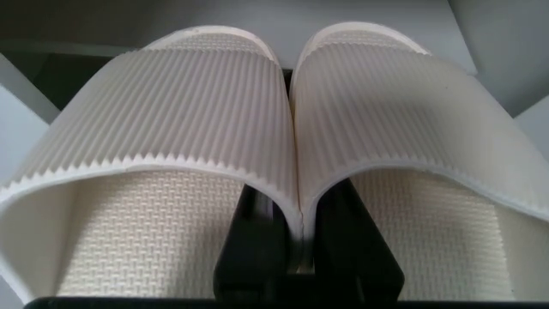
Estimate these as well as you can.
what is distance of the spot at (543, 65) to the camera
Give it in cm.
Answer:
26.2
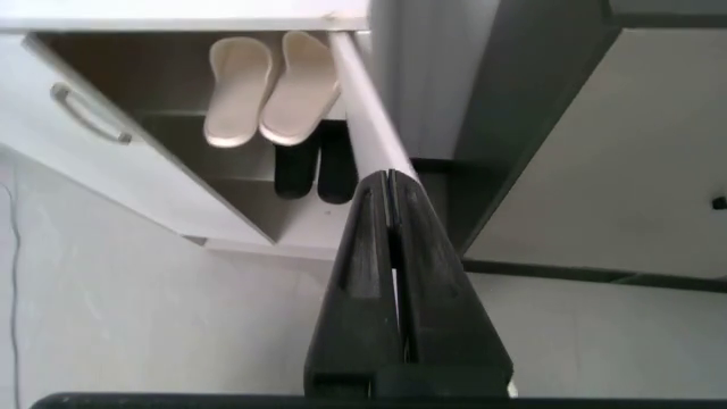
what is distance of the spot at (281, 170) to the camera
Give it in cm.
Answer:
75.5
